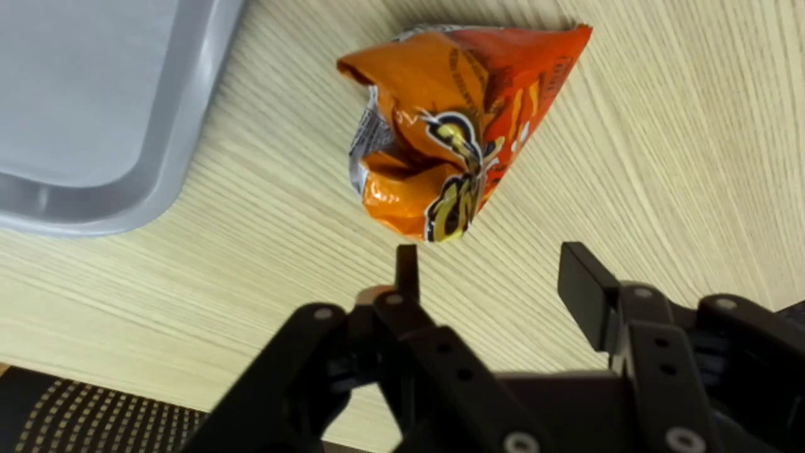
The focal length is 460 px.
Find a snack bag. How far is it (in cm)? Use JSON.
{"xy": [465, 82], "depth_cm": 14.9}
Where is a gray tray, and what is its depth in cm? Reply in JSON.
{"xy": [113, 61], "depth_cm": 18.1}
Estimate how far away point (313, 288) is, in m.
0.308
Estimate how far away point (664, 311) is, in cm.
11.3
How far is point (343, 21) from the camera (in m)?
0.186
